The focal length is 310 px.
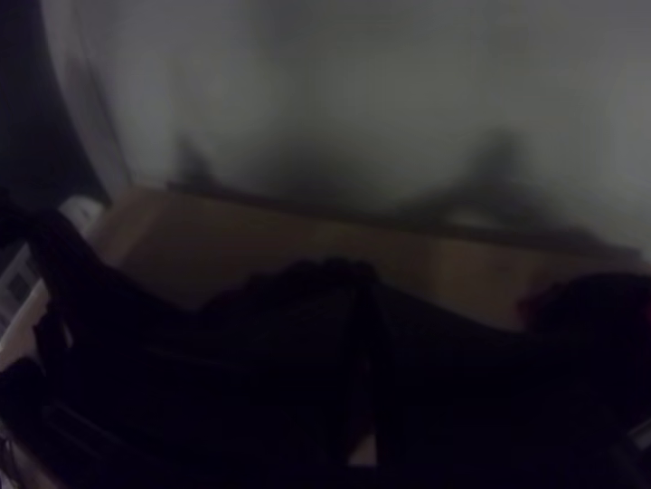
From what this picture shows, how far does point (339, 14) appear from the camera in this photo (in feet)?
1.189

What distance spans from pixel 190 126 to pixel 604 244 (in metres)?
0.959

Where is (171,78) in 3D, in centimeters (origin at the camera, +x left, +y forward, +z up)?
(38.7, 60.2, 37.8)

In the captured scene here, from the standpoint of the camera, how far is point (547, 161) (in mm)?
375

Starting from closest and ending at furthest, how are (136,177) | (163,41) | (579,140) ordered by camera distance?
(579,140), (163,41), (136,177)

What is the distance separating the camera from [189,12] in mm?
453

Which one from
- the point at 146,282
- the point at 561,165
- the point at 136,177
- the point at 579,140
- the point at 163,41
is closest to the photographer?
the point at 579,140

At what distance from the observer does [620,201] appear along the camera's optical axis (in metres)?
0.341

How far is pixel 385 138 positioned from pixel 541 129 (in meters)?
0.254

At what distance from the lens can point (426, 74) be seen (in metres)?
0.378

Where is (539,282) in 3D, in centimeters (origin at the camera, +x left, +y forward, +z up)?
(-27.0, 32.9, -5.7)

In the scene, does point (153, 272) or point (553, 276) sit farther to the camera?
point (153, 272)

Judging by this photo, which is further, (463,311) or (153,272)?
(153,272)

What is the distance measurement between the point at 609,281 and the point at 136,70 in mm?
1023

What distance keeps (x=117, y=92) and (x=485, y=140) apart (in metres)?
1.046

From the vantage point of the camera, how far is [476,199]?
48.8 cm

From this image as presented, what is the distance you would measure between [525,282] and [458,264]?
0.310ft

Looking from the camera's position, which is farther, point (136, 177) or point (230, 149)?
point (136, 177)

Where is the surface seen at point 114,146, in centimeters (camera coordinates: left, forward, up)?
(86.9, 99.6, 35.5)

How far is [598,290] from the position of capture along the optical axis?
176mm

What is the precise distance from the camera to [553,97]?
12.01 inches

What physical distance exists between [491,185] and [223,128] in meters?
0.564

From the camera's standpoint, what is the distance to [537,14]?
0.782 feet
